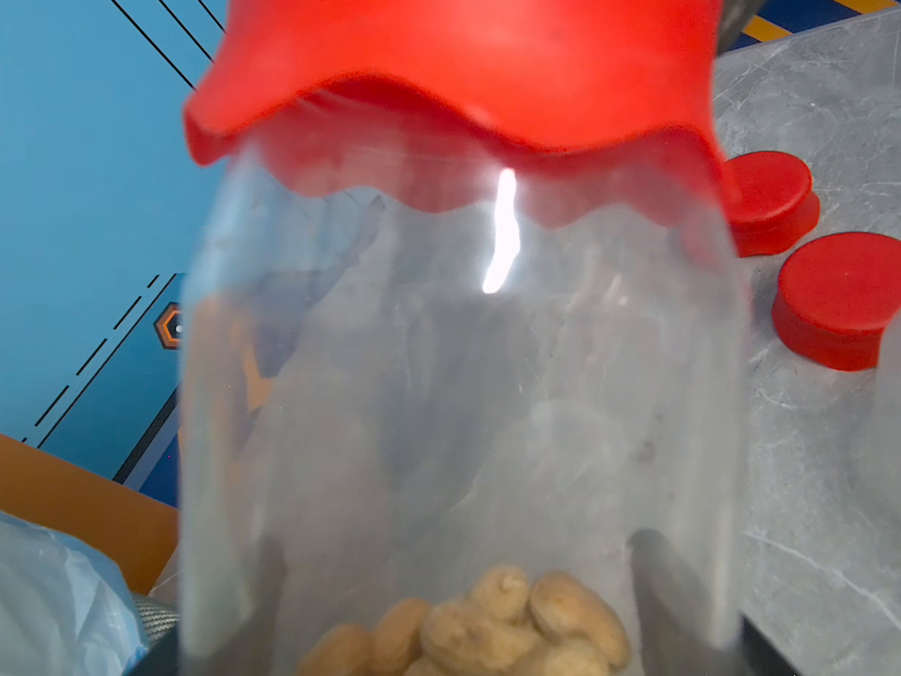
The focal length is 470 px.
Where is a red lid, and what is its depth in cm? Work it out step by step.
Position in the image: (846, 279)
Edges: (810, 359), (868, 233)
Span in the image = √((868 - 810)² + (359 - 233)²) = 139 px
Physical span ≈ 7.2 cm
Depth = focal length · physical span / span in the image = 470 · 7.2 / 139 = 24.3 cm
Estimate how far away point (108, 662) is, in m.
0.154
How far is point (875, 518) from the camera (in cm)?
21.6
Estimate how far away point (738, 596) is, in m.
0.225
